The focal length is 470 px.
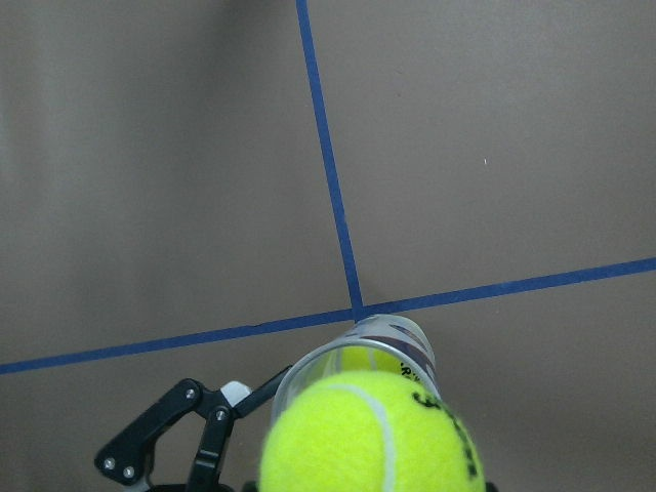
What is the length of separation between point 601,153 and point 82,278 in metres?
0.494

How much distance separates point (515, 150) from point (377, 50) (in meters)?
0.154

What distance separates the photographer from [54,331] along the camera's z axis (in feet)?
1.561

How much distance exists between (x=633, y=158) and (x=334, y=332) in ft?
0.952

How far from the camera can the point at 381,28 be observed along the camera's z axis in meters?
0.439

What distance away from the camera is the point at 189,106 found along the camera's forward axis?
0.469 metres

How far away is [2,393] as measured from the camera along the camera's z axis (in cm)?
48.2

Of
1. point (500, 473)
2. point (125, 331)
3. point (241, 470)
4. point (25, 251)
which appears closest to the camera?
point (500, 473)

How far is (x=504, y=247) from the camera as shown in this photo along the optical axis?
15.80 inches

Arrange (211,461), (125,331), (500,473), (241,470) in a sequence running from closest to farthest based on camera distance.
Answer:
1. (211,461)
2. (500,473)
3. (241,470)
4. (125,331)

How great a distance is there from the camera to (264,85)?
1.494 ft

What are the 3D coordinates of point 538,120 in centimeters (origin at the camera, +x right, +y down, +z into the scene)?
(18.1, -10.6, 40.6)

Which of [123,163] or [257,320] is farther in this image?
[123,163]

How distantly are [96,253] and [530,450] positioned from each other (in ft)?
1.432

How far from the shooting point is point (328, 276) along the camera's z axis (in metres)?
0.428

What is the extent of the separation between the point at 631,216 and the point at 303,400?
1.169 feet

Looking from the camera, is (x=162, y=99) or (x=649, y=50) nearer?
(x=649, y=50)

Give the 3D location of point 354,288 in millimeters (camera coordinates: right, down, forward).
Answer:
(23, 40, 422)

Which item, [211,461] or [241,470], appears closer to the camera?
[211,461]

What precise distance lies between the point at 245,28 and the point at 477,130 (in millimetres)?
245

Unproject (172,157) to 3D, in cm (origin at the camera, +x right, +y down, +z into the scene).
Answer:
(-15.4, -8.6, 46.8)

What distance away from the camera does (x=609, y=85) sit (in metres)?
0.397

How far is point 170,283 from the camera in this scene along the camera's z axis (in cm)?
45.7
